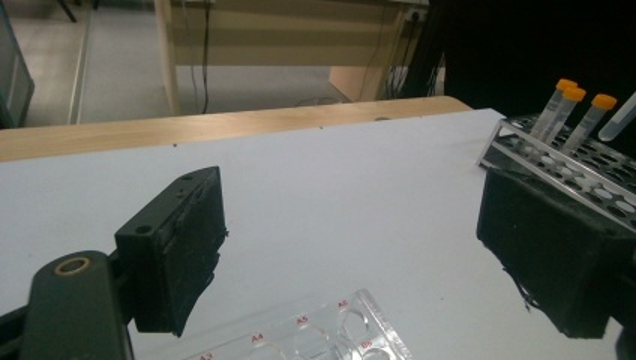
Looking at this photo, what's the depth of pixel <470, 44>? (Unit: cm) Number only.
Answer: 135.8
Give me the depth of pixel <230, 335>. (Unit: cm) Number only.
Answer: 22.4
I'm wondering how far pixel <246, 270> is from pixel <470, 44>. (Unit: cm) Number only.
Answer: 144.7
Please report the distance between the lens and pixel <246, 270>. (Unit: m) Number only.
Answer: 0.267
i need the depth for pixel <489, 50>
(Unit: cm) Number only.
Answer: 127.0
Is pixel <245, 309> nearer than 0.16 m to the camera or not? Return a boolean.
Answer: false
